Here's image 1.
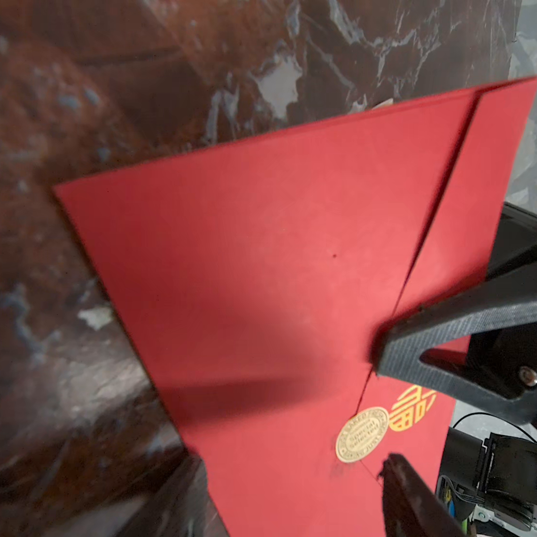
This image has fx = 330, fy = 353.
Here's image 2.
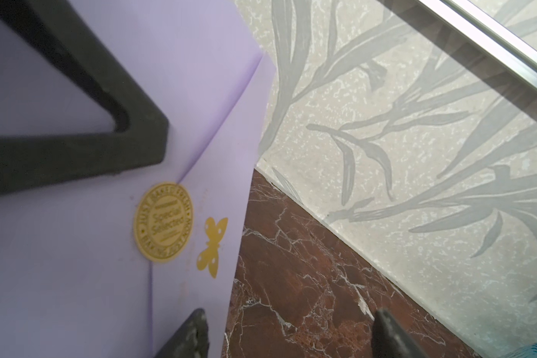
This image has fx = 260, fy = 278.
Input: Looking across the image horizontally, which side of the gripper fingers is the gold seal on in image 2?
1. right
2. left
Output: 2
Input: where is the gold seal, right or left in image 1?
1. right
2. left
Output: 1
